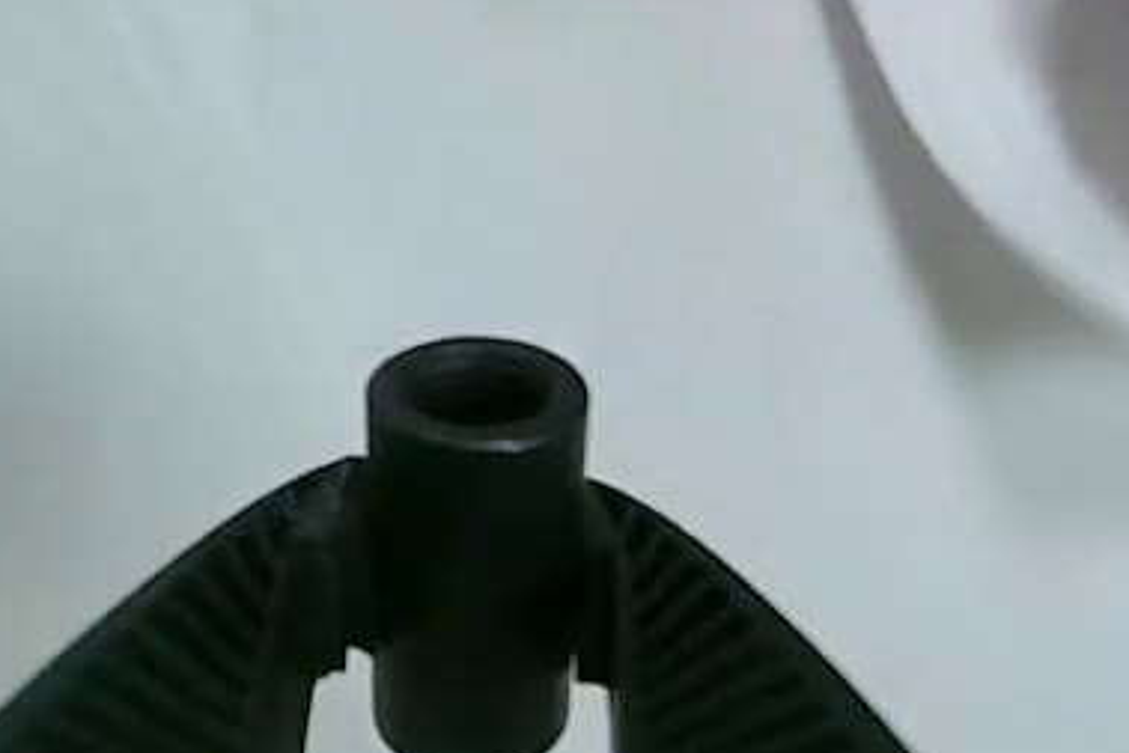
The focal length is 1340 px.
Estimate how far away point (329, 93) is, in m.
0.220
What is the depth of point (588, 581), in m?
0.130
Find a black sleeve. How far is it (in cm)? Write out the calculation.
Position in the image: (481, 566)
Edges: (370, 558), (594, 558)
Size in the image = 594 - 370 = 224 px
Physical size ≈ 2.1 cm
Depth = focal length · physical size / size in the image = 1340 · 2.1 / 224 = 12.6 cm
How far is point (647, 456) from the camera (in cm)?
22.2
